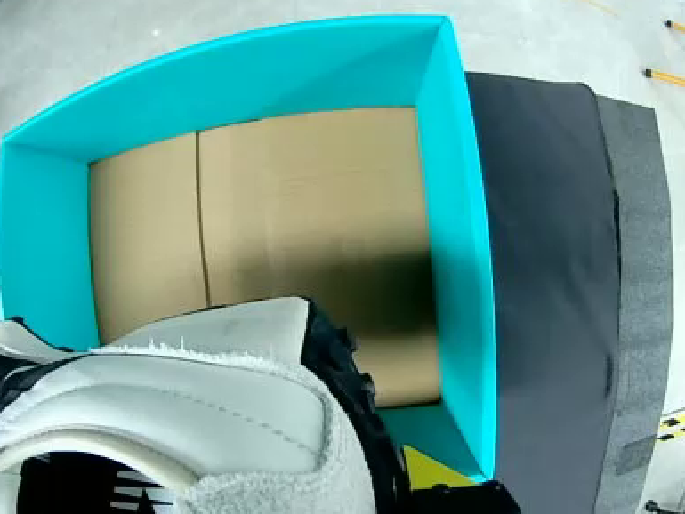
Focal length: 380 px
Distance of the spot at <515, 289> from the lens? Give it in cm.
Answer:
About 32.7cm
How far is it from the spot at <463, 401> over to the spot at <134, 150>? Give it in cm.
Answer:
About 39.0cm
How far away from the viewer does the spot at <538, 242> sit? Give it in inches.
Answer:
About 12.8in
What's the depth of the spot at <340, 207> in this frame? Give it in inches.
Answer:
About 13.1in
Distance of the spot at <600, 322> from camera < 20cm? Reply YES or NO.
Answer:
NO
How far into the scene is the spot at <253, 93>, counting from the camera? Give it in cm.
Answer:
About 27.9cm
